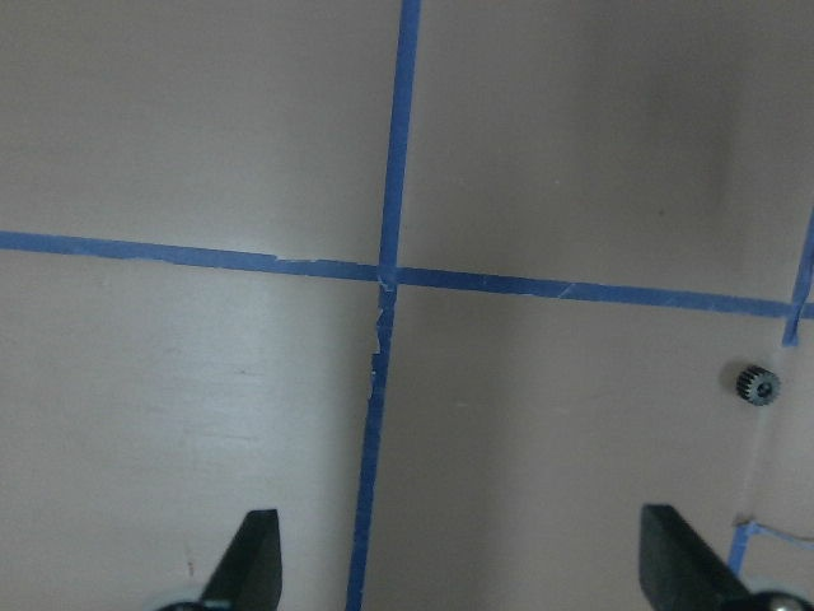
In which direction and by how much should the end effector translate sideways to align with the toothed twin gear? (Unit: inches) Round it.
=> 8 in to the right
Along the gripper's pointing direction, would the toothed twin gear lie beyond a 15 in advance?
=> No
